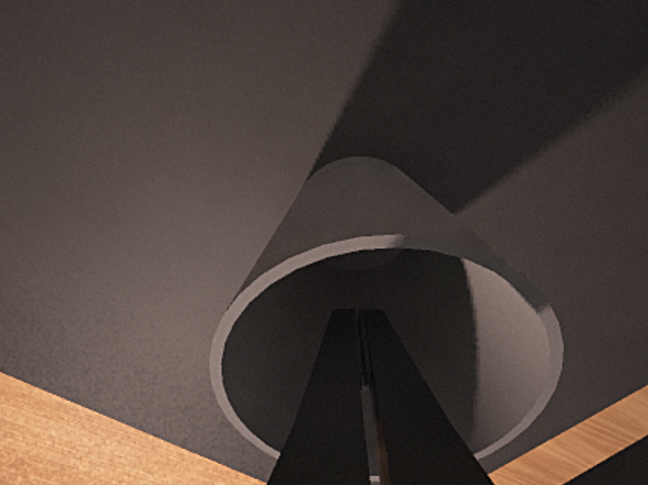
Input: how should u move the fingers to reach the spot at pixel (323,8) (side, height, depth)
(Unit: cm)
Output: left 1.1 centimetres, up 8.3 centimetres, forward 7.8 centimetres
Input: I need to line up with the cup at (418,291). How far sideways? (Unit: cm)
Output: right 3.1 centimetres
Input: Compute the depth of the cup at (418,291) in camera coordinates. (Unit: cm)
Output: 16.2 centimetres
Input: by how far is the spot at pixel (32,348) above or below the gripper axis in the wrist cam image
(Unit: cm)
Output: down 9.7 centimetres
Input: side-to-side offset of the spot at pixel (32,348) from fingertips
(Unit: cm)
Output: left 19.2 centimetres
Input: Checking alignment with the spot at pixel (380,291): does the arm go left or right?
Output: right
